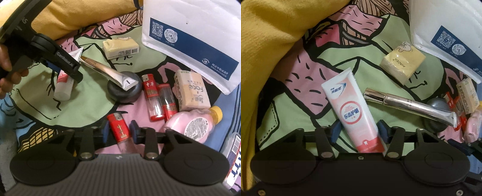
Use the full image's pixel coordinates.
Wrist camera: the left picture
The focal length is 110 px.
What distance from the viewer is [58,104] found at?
192 millimetres

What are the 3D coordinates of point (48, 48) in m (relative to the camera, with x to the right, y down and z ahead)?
(-0.080, -0.053, 0.101)

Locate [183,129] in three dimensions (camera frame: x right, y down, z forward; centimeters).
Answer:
(8.4, 4.3, 12.3)

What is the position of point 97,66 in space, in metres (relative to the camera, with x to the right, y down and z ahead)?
(-0.040, -0.054, 0.201)

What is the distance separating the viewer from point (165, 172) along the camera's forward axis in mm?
42

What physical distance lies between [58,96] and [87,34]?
0.720ft

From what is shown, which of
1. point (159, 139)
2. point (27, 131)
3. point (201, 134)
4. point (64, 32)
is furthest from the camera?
point (64, 32)

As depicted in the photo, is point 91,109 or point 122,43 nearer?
point 91,109

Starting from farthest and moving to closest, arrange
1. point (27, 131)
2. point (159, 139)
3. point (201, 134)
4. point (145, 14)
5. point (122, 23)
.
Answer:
point (122, 23) > point (145, 14) > point (27, 131) > point (201, 134) > point (159, 139)

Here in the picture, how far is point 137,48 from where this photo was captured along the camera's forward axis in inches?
9.30

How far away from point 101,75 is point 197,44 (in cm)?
19.4

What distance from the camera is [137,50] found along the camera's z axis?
241 millimetres

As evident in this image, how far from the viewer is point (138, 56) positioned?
0.794 feet

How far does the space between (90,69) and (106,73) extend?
0.062 m

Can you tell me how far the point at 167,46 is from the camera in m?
0.207

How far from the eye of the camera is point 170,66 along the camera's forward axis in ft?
0.708

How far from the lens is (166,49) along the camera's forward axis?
0.218m

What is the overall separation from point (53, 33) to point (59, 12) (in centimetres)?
6.7

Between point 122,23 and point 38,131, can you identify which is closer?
point 38,131

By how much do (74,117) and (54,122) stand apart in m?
0.042

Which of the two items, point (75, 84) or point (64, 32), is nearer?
point (75, 84)

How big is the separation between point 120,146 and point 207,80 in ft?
0.708

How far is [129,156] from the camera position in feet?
0.184
